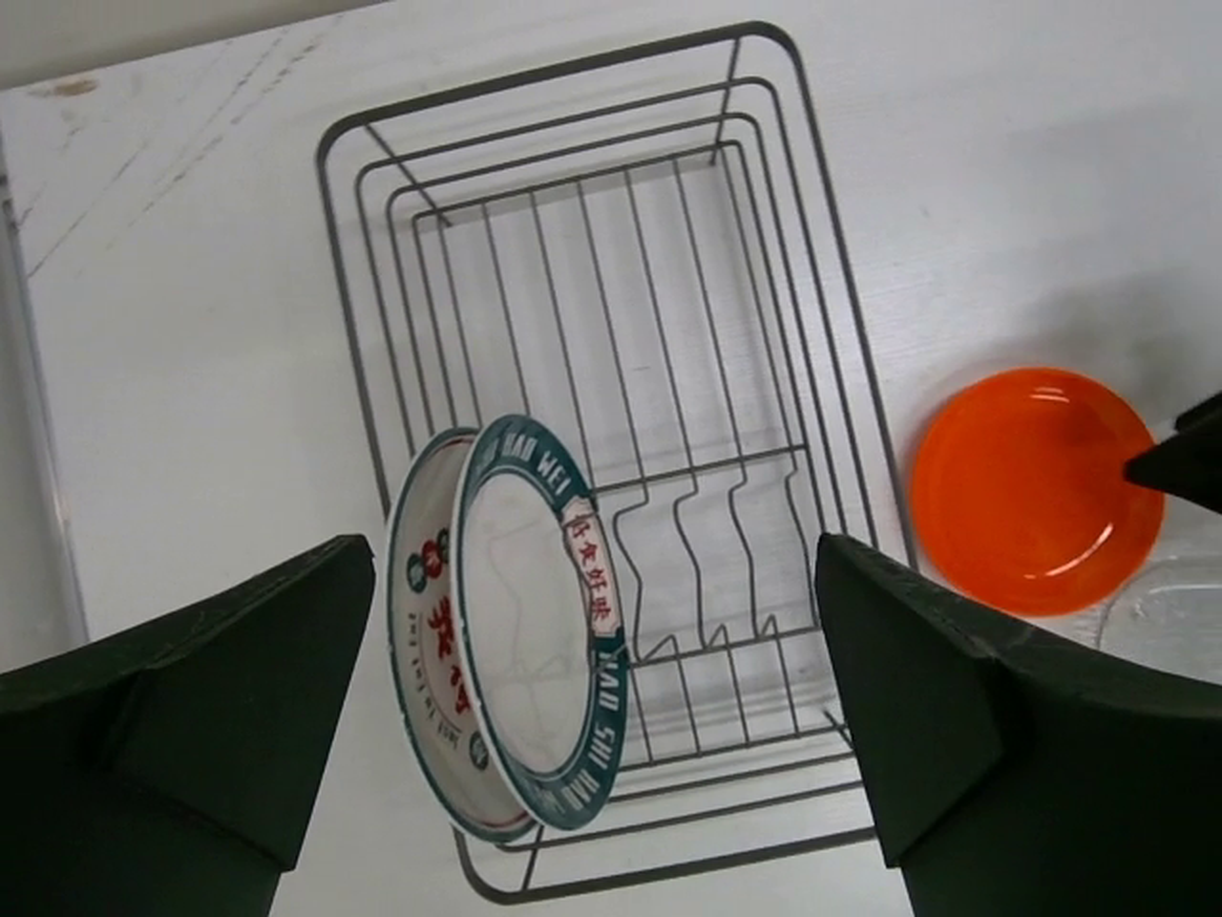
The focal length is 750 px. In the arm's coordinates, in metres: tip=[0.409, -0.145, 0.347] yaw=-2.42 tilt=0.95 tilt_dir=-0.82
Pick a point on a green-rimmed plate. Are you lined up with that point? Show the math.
Green-rimmed plate: pixel (537, 597)
Going straight down, the gripper lands at: (629, 527)
Gap right in the picture ≈ -0.049 m
Gap up in the picture ≈ -0.036 m
Picture right, in the arm's axes = (cos(yaw), sin(yaw)) = (cos(-2.42), sin(-2.42)) = (-0.751, -0.661)
Picture up, in the arm's axes = (-sin(yaw), cos(yaw)) = (0.661, -0.751)
Move = gap right · picture right + gap up · picture up = -0.049 · (-0.751, -0.661) + (-0.036) · (0.661, -0.751) = (0.013, 0.059) m
Goal = tip + move = (0.409, -0.145) + (0.013, 0.059) = (0.422, -0.086) m
Length of the move = √(0.013² + 0.059²) = 0.060 m
Lined up (within 0.02 m)? 0.060 ≥ 0.02, so no
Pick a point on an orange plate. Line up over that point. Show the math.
Orange plate: pixel (1028, 516)
Going straight down, the gripper lands at: (629, 527)
Gap right in the picture ≈ 0.248 m
Gap up in the picture ≈ 0.004 m
Picture right, in the arm's axes = (cos(yaw), sin(yaw)) = (cos(-2.42), sin(-2.42)) = (-0.751, -0.661)
Picture up, in the arm's axes = (-sin(yaw), cos(yaw)) = (0.661, -0.751)
Move = gap right · picture right + gap up · picture up = 0.248 · (-0.751, -0.661) + 0.004 · (0.661, -0.751) = (-0.184, -0.167) m
Goal = tip + move = (0.409, -0.145) + (-0.184, -0.167) = (0.225, -0.312) m
Length of the move = √((-0.184)² + (-0.167)²) = 0.248 m
Lined up to begin with (within 0.02 m)? 0.248 ≥ 0.02, so no
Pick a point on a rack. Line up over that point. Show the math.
Rack: pixel (592, 243)
Going straight down, the gripper lands at: (629, 527)
Gap right in the picture ≈ -0.022 m
Gap up in the picture ≈ 0.182 m
Picture right, in the arm's axes = (cos(yaw), sin(yaw)) = (cos(-2.42), sin(-2.42)) = (-0.751, -0.661)
Picture up, in the arm's axes = (-sin(yaw), cos(yaw)) = (0.661, -0.751)
Move = gap right · picture right + gap up · picture up = -0.022 · (-0.751, -0.661) + 0.182 · (0.661, -0.751) = (0.137, -0.122) m
Goal = tip + move = (0.409, -0.145) + (0.137, -0.122) = (0.546, -0.267) m
Length of the move = √(0.137² + (-0.122)²) = 0.183 m
Lined up to begin with (within 0.02 m)? 0.183 ≥ 0.02, so no
